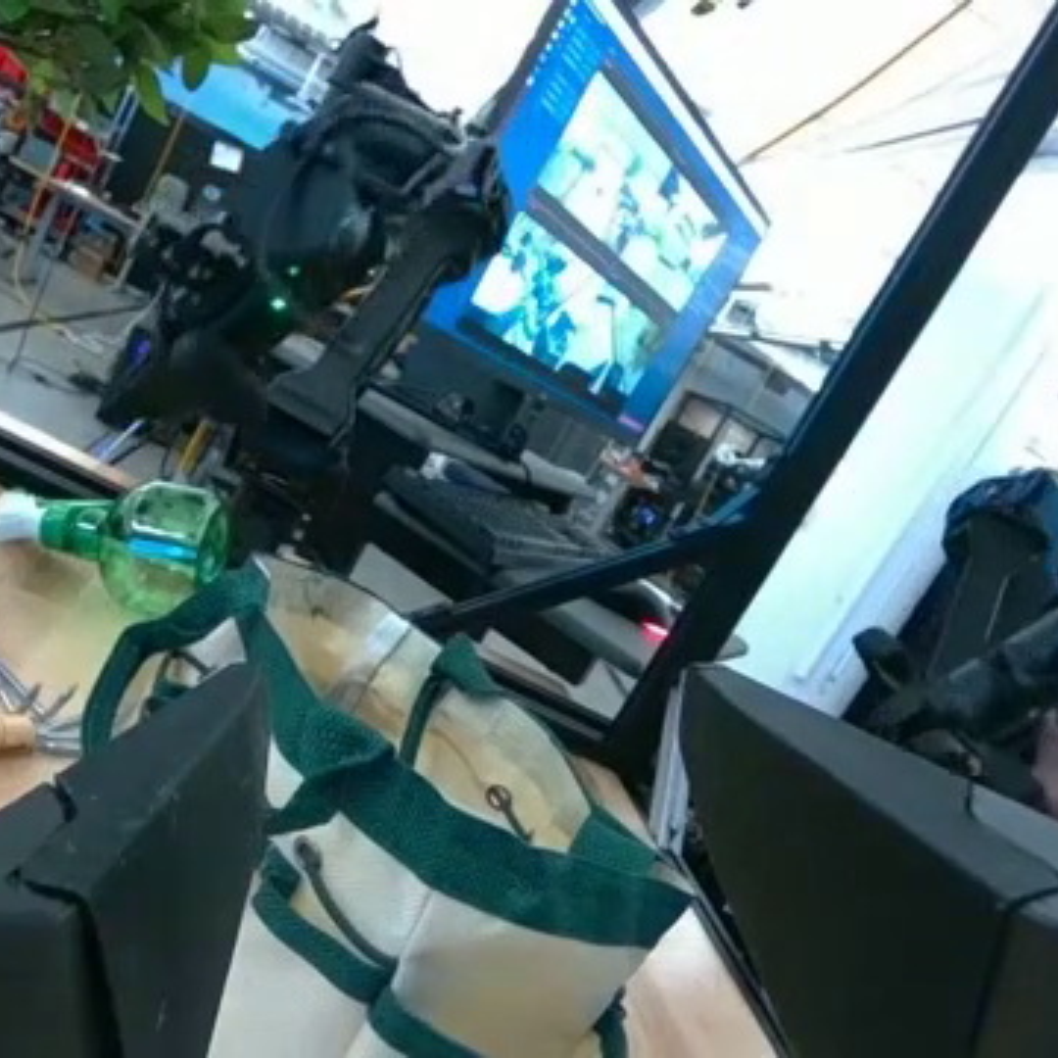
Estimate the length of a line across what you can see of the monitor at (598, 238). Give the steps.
True size ≈ 40.0 cm
Edges: (534, 389), (669, 73)
Size in pixels = √((669 − 534)² + (389 − 73)²) = 344 px
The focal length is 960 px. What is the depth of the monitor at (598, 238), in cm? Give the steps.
Depth = focal length × true size ÷ size in pixels = 960 × 40.0 ÷ 344 = 111.6 cm
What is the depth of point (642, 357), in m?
1.368
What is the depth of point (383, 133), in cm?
55.1
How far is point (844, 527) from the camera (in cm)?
378.1
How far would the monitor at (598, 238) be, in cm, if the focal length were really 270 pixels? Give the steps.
Depth = focal length × true size ÷ size in pixels = 270 × 40.0 ÷ 344 = 31.4 cm
